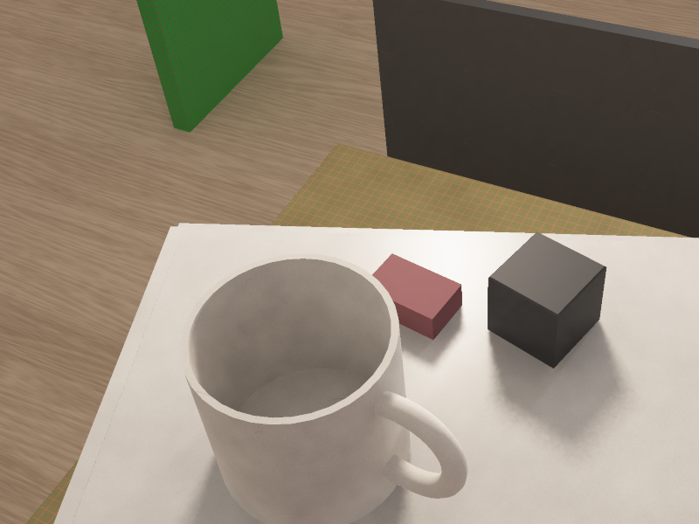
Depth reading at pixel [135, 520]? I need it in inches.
16.1 in
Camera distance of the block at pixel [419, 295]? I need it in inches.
18.2 in
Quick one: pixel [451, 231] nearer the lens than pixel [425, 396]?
no
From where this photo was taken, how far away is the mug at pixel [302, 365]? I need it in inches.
17.7 in
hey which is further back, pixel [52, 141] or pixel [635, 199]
pixel [52, 141]
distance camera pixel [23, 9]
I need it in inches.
134.6 in
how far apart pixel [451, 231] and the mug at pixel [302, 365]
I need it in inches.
4.7 in
